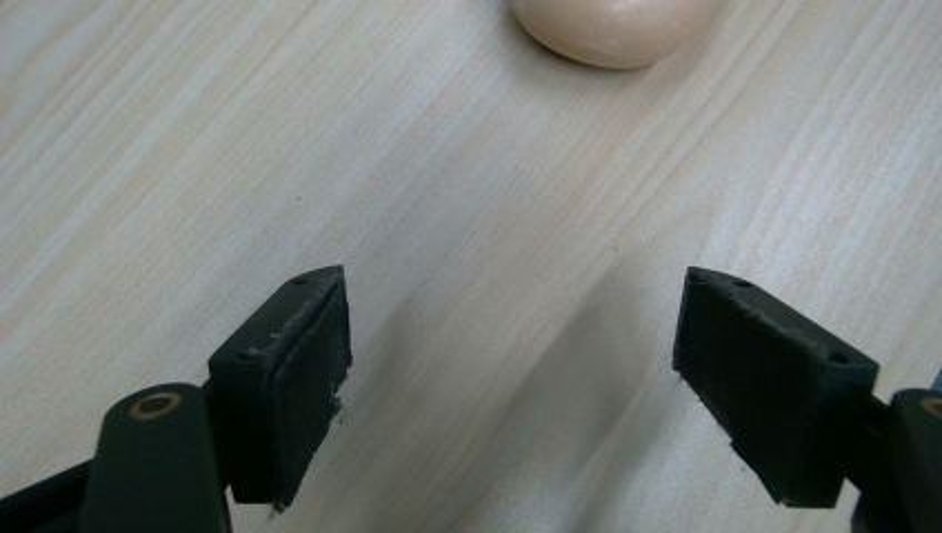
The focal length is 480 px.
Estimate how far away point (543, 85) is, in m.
0.134
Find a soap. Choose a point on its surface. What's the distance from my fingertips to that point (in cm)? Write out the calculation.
Where the fingertips would meet: at (512, 298), depth ≈ 11.4 cm
Soap: at (609, 27), depth ≈ 11.4 cm
Ahead = object depth - fingertip depth = 11.4 - 11.4 = 0.0 cm
Right of the fingertips ≈ 2.3 cm
Down from the fingertips ≈ -6.4 cm
Total distance = sqrt(ahead^2 + right^2 + down^2) = sqrt(0.0^2 + 2.3^2 + (-6.4)^2) = 6.8 cm
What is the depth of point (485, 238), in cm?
12.7
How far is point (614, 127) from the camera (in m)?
0.131
